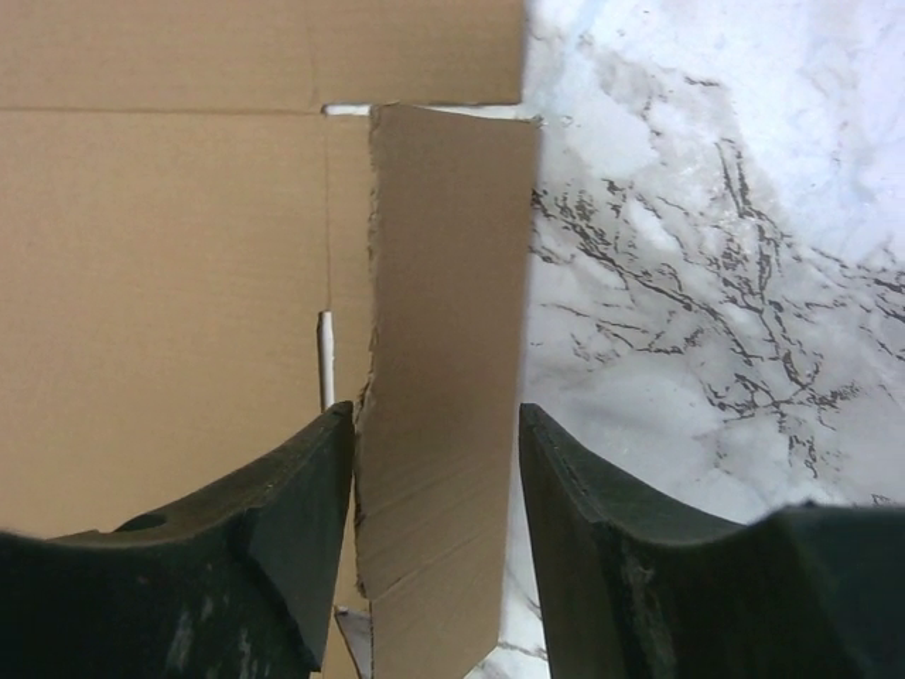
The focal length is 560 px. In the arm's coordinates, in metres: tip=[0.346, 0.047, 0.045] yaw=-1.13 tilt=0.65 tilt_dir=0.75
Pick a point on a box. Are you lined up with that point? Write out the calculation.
Box: at (190, 212)
Going straight down, the gripper lands at: (435, 416)
Offset right in the image ≈ -0.092 m
Offset up in the image ≈ 0.053 m
Image right, in the arm's axes = (cos(yaw), sin(yaw)) = (cos(-1.13), sin(-1.13)) = (0.427, -0.904)
Image up, in the arm's axes = (-sin(yaw), cos(yaw)) = (0.904, 0.427)
Move = offset right × image right + offset up × image up = -0.092 × (0.427, -0.904) + 0.053 × (0.904, 0.427) = (0.009, 0.106) m
Goal = tip + move = (0.346, 0.047) + (0.009, 0.106) = (0.355, 0.153) m
Distance to move = √(0.009² + 0.106²) = 0.106 m
Lined up (within 0.02 m)? 0.106 ≥ 0.02, so no
